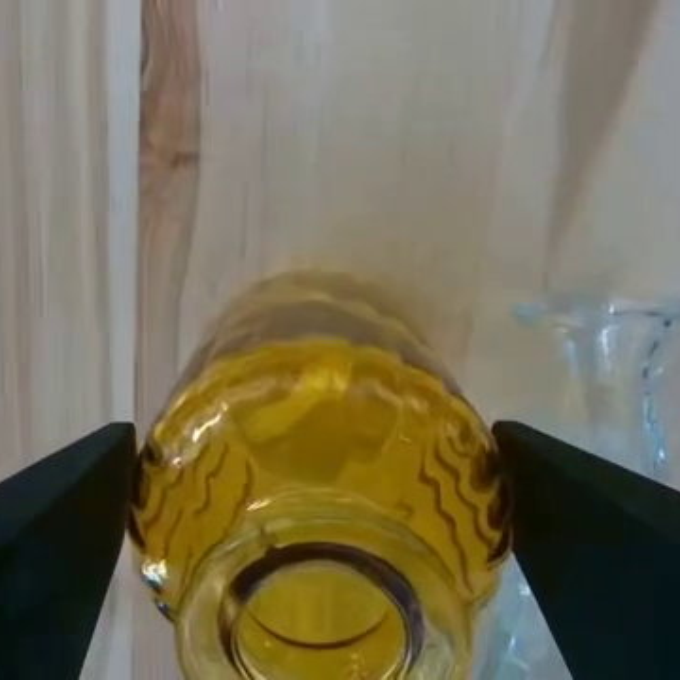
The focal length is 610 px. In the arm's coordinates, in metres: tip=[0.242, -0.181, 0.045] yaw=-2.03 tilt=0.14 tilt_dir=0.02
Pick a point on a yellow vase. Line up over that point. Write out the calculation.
Yellow vase: pixel (306, 473)
Where the gripper would land: (321, 451)
Gap right in the picture ≈ -0.003 m
Gap up in the picture ≈ 0.005 m (measured parallel to the ground, though from here the point appears below the landing spot)
Picture right, in the arm's axes = (cos(yaw), sin(yaw)) = (cos(-2.03), sin(-2.03)) = (-0.443, -0.896)
Picture up, in the arm's axes = (-sin(yaw), cos(yaw)) = (0.896, -0.443)
Move = gap right × picture right + gap up × picture up = -0.003 × (-0.443, -0.896) + 0.005 × (0.896, -0.443) = (0.006, 0.000) m
Goal = tip + move = (0.242, -0.181) + (0.006, 0.000) = (0.248, -0.181) m
Length of the move = √(0.006² + 0.000²) = 0.006 m
Lined up already (within 0.02 m)? 0.006 < 0.02, so yes
